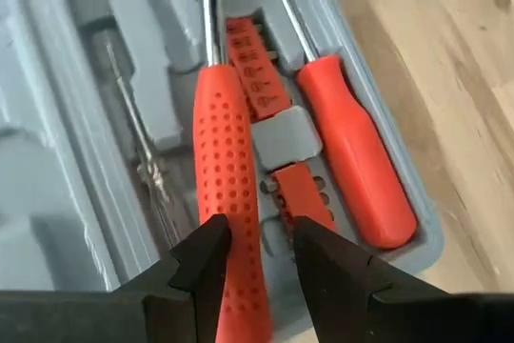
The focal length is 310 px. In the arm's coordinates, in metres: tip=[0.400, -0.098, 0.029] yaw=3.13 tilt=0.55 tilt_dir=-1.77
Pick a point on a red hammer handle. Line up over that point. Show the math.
Red hammer handle: at (228, 181)
Going straight down, the gripper lands at: (259, 228)
Offset right in the picture ~ -0.011 m
Offset up in the picture ~ 0.016 m
Picture right, in the arm's axes = (cos(yaw), sin(yaw)) = (cos(3.13), sin(3.13)) = (-1.000, 0.012)
Picture up, in the arm's axes = (-sin(yaw), cos(yaw)) = (-0.012, -1.000)
Move = offset right * picture right + offset up * picture up = -0.011 * (-1.000, 0.012) + 0.016 * (-0.012, -1.000) = (0.011, -0.016) m
Target = tip + move = (0.400, -0.098) + (0.011, -0.016) = (0.411, -0.114) m
Length of the move = sqrt(0.011**2 + (-0.016)**2) = 0.019 m
Already lined up (within 0.02 m)? 0.019 < 0.02, so yes
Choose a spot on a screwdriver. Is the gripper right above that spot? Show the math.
Screwdriver: at (357, 163)
Going straight down, the gripper lands at: (259, 228)
Offset right in the picture ~ 0.045 m
Offset up in the picture ~ 0.027 m
Picture right, in the arm's axes = (cos(yaw), sin(yaw)) = (cos(3.13), sin(3.13)) = (-1.000, 0.012)
Picture up, in the arm's axes = (-sin(yaw), cos(yaw)) = (-0.012, -1.000)
Move = offset right * picture right + offset up * picture up = 0.045 * (-1.000, 0.012) + 0.027 * (-0.012, -1.000) = (-0.045, -0.026) m
Target = tip + move = (0.400, -0.098) + (-0.045, -0.026) = (0.355, -0.124) m
Length of the move = sqrt((-0.045)**2 + (-0.026)**2) = 0.052 m
Lined up (within 0.02 m)? 0.052 >= 0.02, so no
